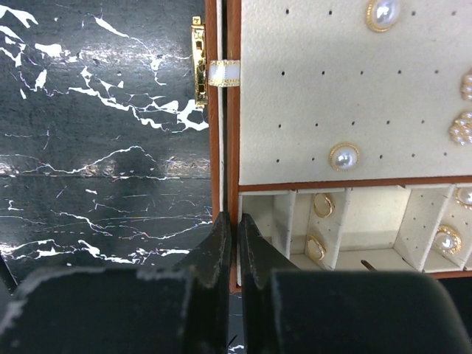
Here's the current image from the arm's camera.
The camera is 19.0 centimeters above the table.
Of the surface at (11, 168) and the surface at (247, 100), the surface at (247, 100) is higher.
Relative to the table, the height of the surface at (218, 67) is 8.7 centimeters.
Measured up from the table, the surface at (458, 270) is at 9.0 centimeters.
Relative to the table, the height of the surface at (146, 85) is 0.0 centimeters.
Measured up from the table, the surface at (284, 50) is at 8.5 centimeters.
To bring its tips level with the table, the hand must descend 7.2 centimeters.
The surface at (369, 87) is 8.5 centimeters above the table.
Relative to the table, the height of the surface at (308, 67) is 8.6 centimeters.
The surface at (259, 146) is 8.9 centimeters above the table.
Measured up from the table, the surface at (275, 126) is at 8.8 centimeters.
